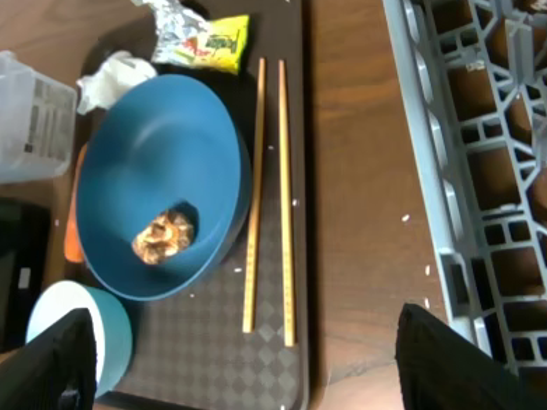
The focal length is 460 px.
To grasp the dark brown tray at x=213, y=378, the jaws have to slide left.
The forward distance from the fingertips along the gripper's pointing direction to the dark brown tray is 208mm.
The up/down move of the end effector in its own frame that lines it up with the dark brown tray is 244mm down.
